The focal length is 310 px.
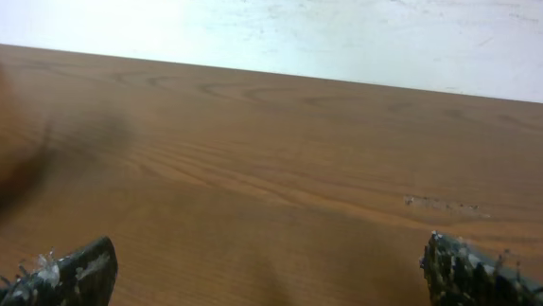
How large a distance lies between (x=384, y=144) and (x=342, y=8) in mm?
249

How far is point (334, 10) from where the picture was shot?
514mm

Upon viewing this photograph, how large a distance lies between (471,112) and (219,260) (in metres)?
0.438

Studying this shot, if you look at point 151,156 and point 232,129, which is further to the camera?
point 232,129

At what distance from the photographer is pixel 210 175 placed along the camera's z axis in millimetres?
356

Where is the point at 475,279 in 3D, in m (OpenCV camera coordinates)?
(0.048, 0.030, 0.073)

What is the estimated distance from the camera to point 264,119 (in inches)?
18.15

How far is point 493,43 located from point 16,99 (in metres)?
0.795

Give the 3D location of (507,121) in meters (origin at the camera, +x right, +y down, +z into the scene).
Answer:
(0.344, -0.045, 0.453)

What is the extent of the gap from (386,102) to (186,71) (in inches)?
15.23

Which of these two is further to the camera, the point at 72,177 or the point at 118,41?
the point at 118,41

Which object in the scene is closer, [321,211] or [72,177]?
[321,211]

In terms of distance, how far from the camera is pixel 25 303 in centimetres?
6.1

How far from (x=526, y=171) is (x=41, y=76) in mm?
827

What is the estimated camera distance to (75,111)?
0.489 metres

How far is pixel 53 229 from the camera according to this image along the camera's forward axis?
0.291 meters

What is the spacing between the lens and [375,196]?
328mm

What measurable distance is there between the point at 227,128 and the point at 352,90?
23.9 centimetres

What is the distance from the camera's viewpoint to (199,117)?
46.8cm

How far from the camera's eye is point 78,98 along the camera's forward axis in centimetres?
52.8

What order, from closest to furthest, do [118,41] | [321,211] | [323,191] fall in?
1. [321,211]
2. [323,191]
3. [118,41]

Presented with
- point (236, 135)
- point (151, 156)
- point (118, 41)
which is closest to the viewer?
point (151, 156)

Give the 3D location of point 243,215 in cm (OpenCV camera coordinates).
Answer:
(-2.8, 6.2, 30.6)
